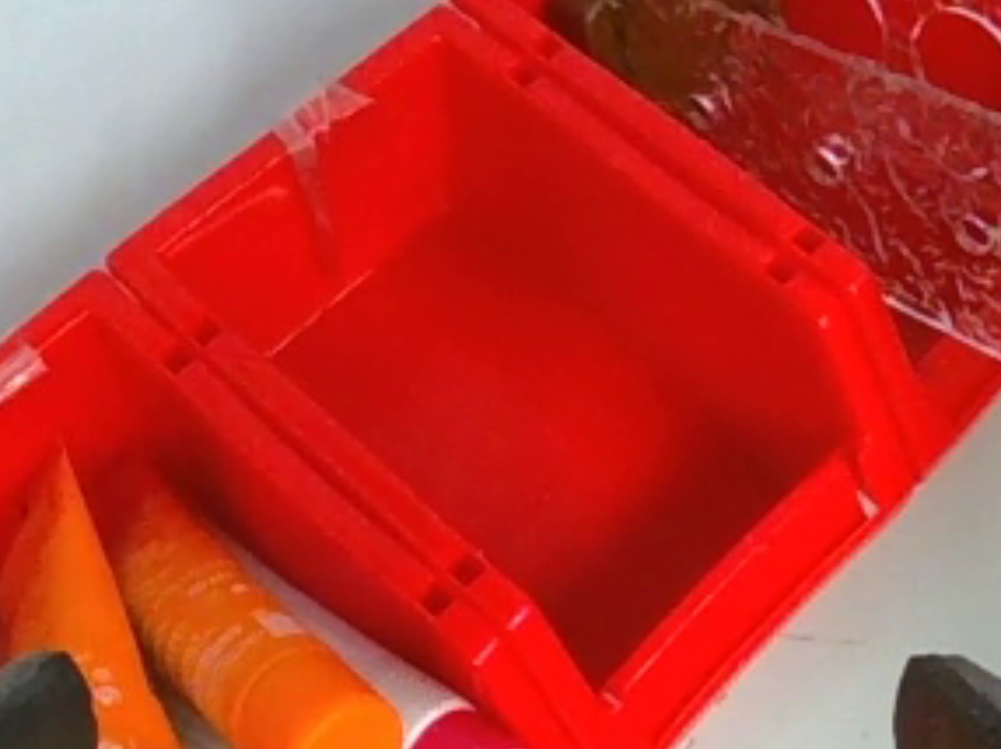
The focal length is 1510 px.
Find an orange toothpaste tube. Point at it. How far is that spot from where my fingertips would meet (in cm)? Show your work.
Where the fingertips would meet: pixel (488, 699), depth ≈ 14.9 cm
Orange toothpaste tube: pixel (271, 687), depth ≈ 31.9 cm
Forward = object depth - fingertip depth = 31.9 - 14.9 = 17.0 cm
Right of the fingertips ≈ -4.8 cm
Down from the fingertips ≈ 1.9 cm
Total distance = √(forward² + right² + down²) = √(17.0² + (-4.8)² + 1.9²) = 17.8 cm
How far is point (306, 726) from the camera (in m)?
0.312
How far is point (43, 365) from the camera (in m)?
0.364
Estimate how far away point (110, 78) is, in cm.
49.6
